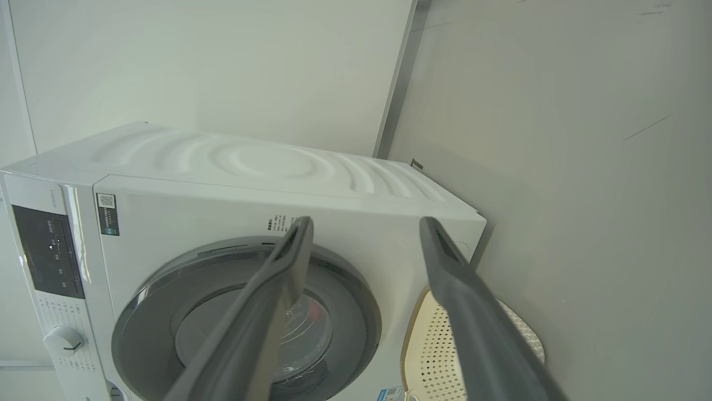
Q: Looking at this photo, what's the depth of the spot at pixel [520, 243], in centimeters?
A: Roughly 53.3 centimeters.
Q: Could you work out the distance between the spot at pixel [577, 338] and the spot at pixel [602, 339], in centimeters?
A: Approximately 3.8 centimeters.
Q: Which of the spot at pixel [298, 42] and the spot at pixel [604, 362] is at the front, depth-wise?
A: The spot at pixel [604, 362], by the look of it.
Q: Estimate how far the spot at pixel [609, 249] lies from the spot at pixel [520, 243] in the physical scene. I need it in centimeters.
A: roughly 16.1 centimeters
